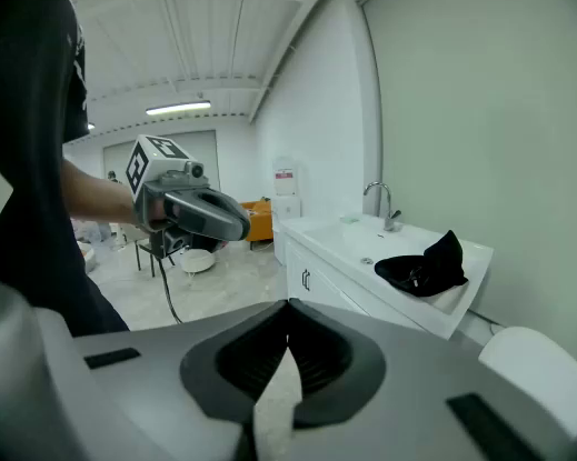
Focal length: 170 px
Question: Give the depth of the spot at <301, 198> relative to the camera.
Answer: Close to 1.91 metres.

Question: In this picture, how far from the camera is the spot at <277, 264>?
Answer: About 2.09 metres.

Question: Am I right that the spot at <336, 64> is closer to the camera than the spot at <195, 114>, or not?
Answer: Yep

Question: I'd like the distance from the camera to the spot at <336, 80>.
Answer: Roughly 0.95 metres from the viewpoint.

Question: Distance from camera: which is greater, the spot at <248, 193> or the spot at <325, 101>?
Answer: The spot at <248, 193>, I'd say.

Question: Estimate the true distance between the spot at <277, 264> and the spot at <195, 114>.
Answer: roughly 4.07 metres

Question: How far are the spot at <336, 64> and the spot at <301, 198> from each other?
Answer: Estimated: 1.35 metres.

